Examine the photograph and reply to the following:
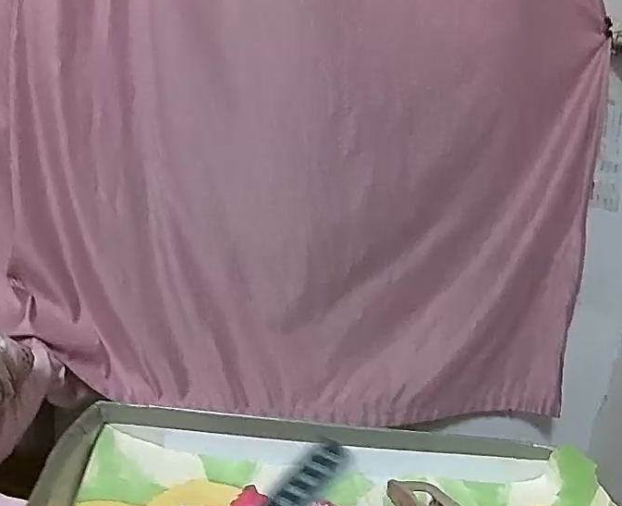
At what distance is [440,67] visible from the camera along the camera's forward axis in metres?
1.138

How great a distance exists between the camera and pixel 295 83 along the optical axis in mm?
1132

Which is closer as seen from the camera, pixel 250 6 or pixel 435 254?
pixel 250 6

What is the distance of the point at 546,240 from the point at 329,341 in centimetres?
54.7

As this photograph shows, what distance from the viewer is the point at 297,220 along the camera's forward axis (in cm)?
119.1

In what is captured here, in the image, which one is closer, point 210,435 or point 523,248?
point 210,435

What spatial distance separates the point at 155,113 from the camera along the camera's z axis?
3.722 feet

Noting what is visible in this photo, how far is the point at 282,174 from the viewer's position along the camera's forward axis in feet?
3.837

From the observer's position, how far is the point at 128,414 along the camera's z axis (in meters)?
0.351

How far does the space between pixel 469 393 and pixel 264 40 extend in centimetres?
90.4

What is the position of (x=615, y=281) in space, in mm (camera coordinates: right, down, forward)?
(767, 43, 1292)

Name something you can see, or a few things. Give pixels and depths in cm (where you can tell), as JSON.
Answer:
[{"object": "pink pleated curtain", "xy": [152, 86], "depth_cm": 112.2}, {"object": "ribbed strap", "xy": [301, 490], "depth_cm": 18.9}, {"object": "shallow grey metal tray", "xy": [299, 435]}]

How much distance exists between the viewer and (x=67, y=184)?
1.127 m

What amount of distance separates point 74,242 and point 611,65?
4.315 ft

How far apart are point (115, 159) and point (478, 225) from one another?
0.786 m

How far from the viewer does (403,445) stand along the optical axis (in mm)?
382

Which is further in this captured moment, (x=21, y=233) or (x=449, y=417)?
(x=449, y=417)

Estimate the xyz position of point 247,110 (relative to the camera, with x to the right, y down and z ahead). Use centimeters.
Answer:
(-12.7, -29.4, 114.0)
